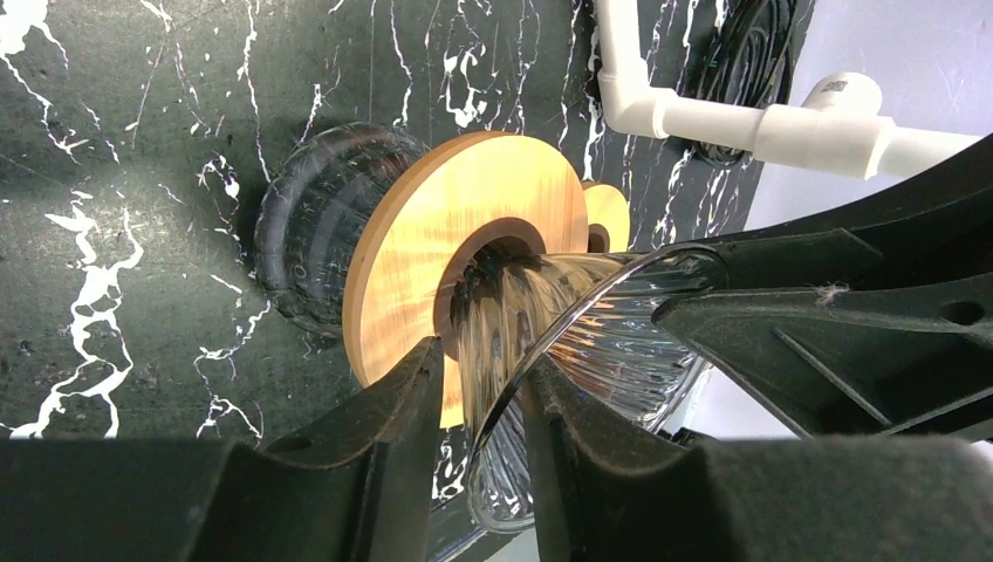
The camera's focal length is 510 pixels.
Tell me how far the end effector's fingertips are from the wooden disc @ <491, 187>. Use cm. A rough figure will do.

6

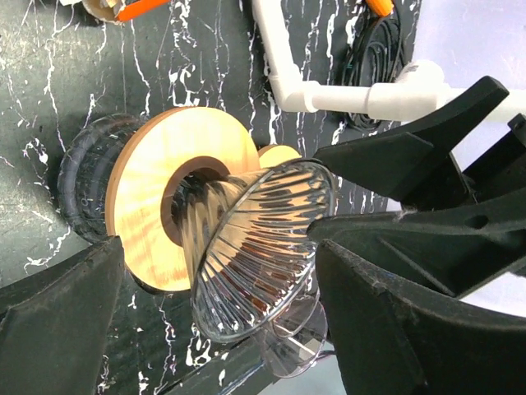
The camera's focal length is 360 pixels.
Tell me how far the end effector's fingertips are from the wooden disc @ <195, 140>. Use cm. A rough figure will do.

9

